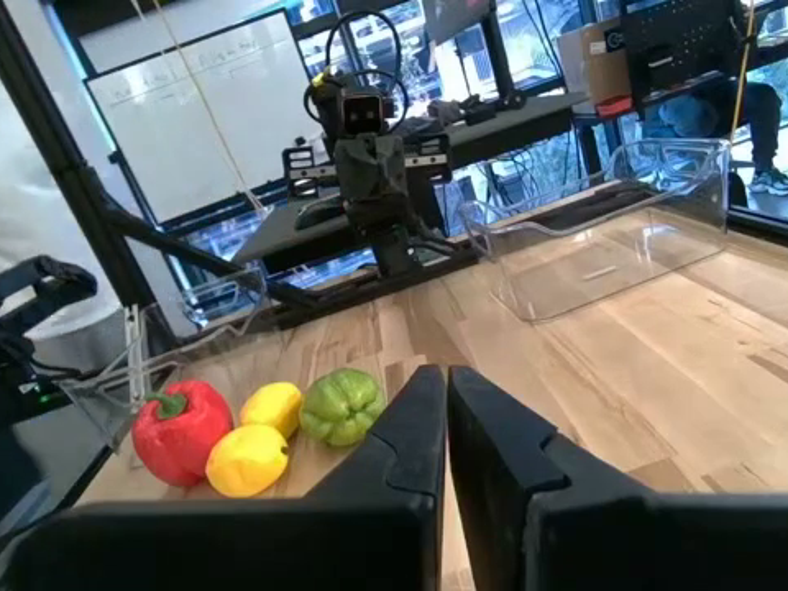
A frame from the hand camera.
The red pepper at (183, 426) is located 39 cm from the end effector's fingertips.
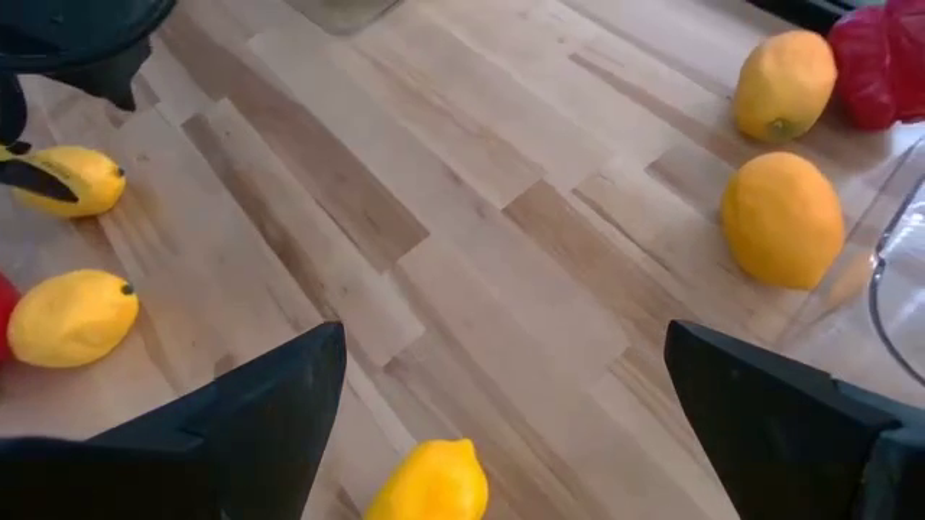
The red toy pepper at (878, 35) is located 33 cm from the end effector's fingertips.
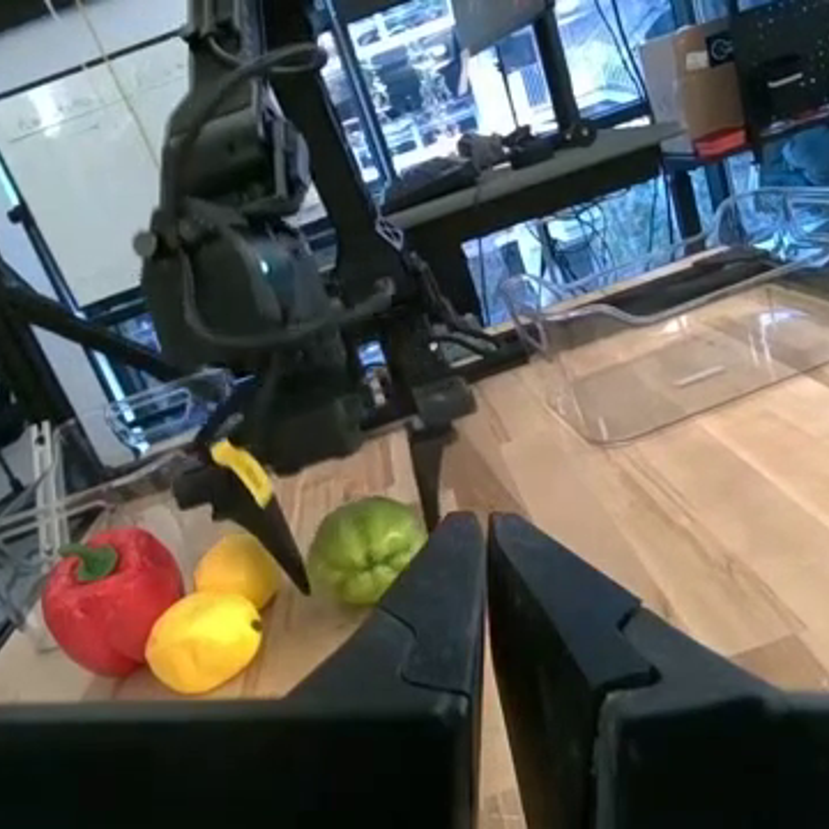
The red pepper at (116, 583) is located 39 cm from the end effector's fingertips.
